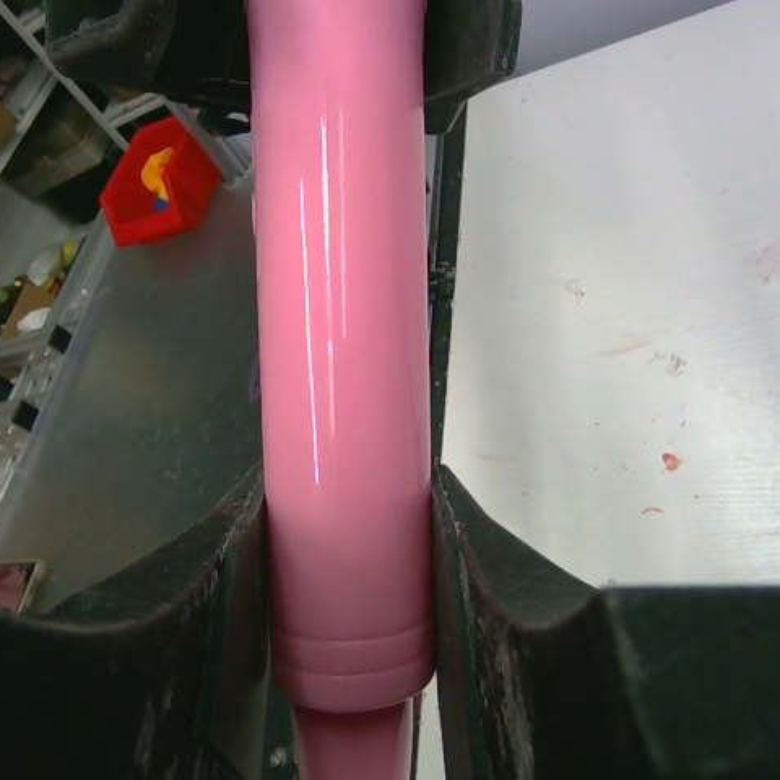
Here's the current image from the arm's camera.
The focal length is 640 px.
Prompt: Would you say the glossy handle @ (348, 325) is less than 20 mm from the gripper's fingertips? Reply YES or NO.
Response: NO

